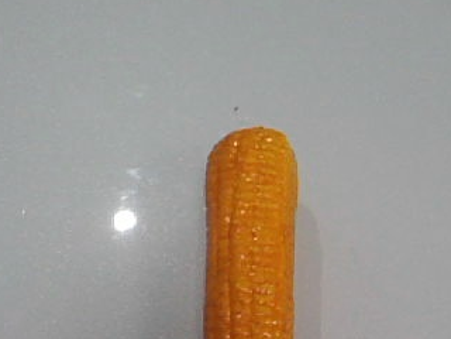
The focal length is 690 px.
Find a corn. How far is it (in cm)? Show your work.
Position in the image: (252, 177)
Edge pixels: (206, 272), (292, 273)
Size in pixels = √((292 − 206)² + (273 − 272)²) = 86 px
Physical size ≈ 3.7 cm
Depth = focal length × physical size ÷ size in pixels = 690 × 3.7 ÷ 86 = 29.7 cm
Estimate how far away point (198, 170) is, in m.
0.369
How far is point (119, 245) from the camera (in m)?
0.352
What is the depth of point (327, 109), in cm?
38.1
